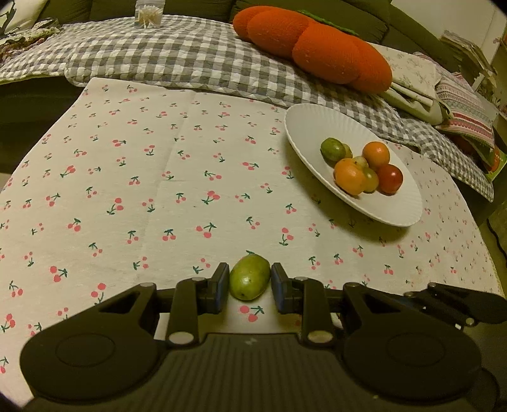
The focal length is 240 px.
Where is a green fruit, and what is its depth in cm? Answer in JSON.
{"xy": [249, 278], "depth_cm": 15.5}
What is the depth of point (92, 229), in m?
0.160
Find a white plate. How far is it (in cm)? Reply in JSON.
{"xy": [309, 123], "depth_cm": 29.0}
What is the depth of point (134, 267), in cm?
15.4
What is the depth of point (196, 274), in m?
0.166
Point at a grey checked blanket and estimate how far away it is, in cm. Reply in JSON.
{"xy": [192, 52], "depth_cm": 31.1}
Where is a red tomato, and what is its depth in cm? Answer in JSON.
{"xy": [389, 175], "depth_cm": 25.4}
